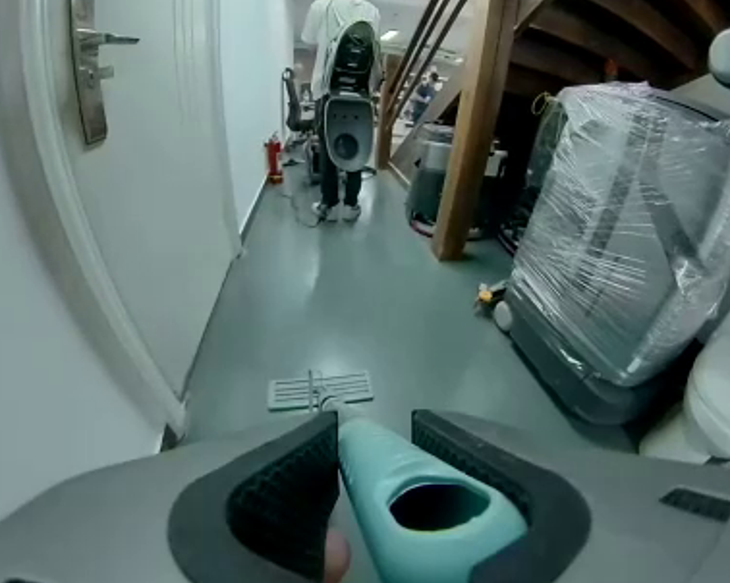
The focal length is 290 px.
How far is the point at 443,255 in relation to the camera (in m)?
1.975

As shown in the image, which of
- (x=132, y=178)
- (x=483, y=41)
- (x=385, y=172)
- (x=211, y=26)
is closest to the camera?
(x=132, y=178)

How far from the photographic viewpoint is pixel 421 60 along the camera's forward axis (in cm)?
234.6

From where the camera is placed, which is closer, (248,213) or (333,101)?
(333,101)

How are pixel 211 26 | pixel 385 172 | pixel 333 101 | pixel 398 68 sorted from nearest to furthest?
pixel 211 26 < pixel 333 101 < pixel 398 68 < pixel 385 172

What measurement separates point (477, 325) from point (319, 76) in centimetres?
196.3

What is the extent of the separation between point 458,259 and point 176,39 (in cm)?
200.8

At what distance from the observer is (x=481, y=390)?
46.81 inches

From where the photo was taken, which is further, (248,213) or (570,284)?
(248,213)

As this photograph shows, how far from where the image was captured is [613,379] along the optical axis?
0.873 metres

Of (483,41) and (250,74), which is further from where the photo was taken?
(250,74)

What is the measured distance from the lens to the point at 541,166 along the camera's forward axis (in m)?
1.138

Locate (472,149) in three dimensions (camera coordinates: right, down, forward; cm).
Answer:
(62.5, -82.7, 152.5)

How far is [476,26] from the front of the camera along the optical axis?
1.169 meters

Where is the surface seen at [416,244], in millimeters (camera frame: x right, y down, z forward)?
(390, -360, 2176)

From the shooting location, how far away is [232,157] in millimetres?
1736

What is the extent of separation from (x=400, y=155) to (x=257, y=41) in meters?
2.048

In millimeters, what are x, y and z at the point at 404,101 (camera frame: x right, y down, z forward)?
(447, -2185, 2940)

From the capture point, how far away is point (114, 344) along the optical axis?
0.636 meters

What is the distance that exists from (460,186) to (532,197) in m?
0.693

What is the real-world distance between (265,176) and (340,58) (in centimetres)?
173.0

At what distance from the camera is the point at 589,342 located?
0.941m

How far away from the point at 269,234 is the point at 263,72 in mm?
1716
